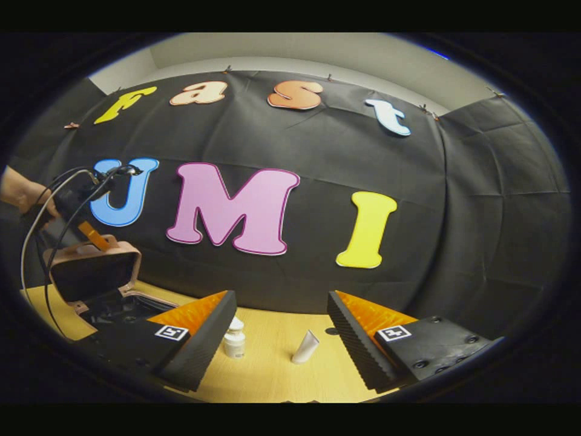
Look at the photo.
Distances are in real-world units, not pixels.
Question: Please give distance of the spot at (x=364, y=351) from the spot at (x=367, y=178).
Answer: About 57.9 cm apart.

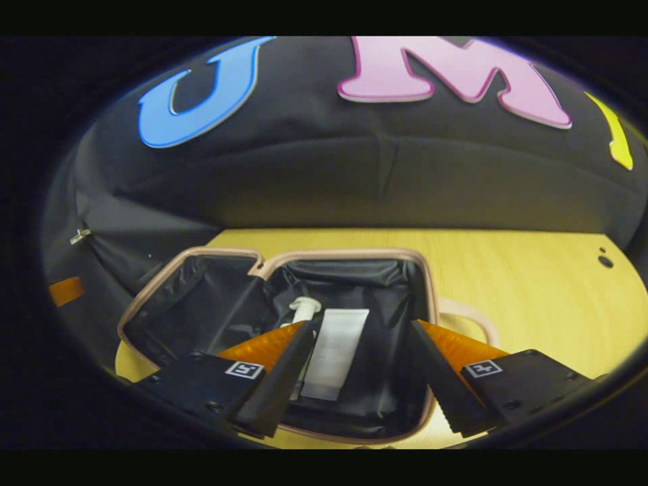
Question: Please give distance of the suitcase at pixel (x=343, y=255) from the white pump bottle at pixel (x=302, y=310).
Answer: About 9.8 cm apart.

